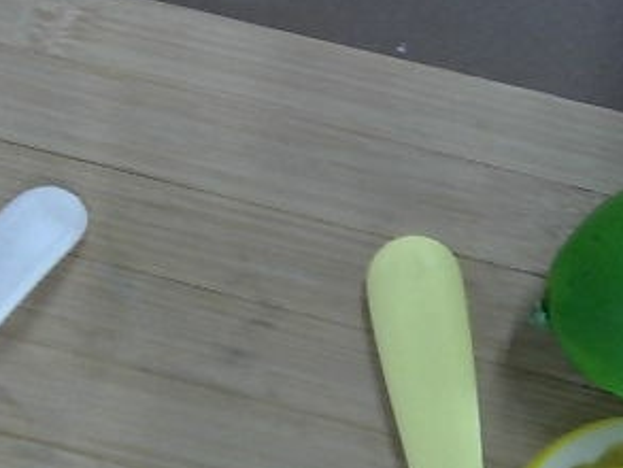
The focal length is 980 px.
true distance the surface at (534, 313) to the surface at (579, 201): 0.04 m.
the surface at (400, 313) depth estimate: 0.22 m.
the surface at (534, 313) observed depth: 0.21 m.
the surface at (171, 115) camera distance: 0.24 m.
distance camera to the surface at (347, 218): 0.23 m.
